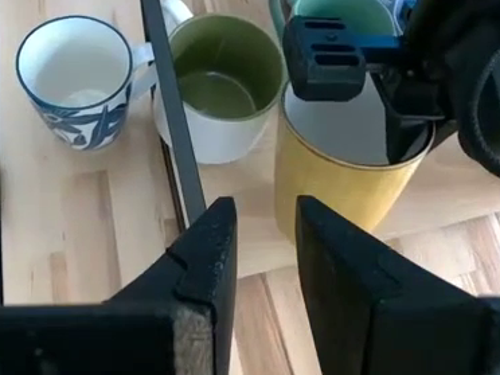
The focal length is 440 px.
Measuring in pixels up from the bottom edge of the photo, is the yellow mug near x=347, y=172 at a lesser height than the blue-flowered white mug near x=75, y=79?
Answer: Yes
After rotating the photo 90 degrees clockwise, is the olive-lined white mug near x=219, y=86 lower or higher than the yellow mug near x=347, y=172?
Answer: Higher
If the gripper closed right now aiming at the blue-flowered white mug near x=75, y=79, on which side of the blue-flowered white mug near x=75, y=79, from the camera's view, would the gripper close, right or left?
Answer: Right
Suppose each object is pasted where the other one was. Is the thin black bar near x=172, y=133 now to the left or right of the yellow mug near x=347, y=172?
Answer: Right
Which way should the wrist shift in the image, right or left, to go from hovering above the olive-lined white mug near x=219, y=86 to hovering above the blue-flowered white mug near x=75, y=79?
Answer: Left
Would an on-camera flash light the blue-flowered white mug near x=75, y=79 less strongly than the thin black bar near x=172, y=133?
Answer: Yes
